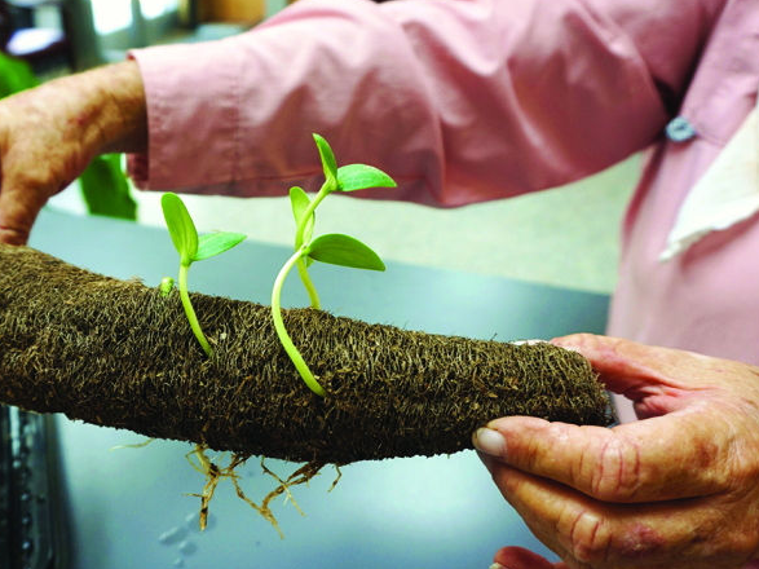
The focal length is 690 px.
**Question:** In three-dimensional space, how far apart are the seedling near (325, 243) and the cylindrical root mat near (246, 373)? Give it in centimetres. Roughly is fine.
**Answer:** 5

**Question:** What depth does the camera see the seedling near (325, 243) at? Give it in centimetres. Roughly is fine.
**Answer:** 21

